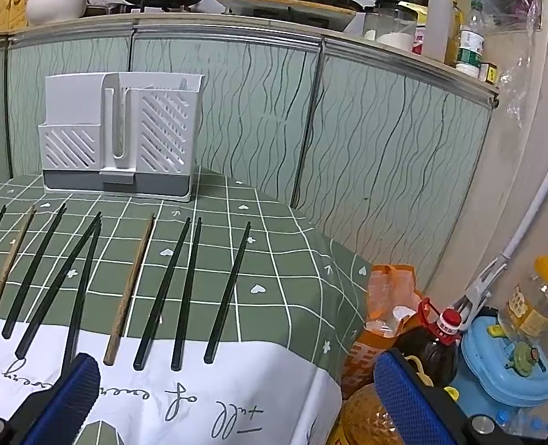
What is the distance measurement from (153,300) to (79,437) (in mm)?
154

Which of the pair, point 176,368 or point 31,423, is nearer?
point 31,423

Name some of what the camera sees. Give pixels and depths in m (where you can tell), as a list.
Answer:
- white slotted utensil holder [124, 148]: 0.440 m
- jar [538, 297]
- blue container [506, 373]: 0.540 m

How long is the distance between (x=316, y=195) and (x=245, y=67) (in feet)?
1.14

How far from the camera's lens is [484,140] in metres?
0.72

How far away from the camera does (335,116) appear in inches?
29.18

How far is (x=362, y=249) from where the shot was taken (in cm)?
87.3

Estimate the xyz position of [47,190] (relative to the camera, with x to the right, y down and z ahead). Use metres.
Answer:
(-0.348, -0.060, 0.444)

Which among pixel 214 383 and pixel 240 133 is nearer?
pixel 214 383

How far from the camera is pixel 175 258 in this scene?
35.7cm

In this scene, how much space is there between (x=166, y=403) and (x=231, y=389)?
0.169ft

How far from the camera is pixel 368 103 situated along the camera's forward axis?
0.72m

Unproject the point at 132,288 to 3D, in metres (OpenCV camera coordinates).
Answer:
(-0.135, 0.062, 0.302)

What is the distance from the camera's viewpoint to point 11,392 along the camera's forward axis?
16.5 cm

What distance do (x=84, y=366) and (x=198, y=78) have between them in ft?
1.58

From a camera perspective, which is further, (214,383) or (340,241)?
(340,241)

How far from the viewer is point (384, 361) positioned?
106 millimetres

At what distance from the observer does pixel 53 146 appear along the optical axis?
0.42m
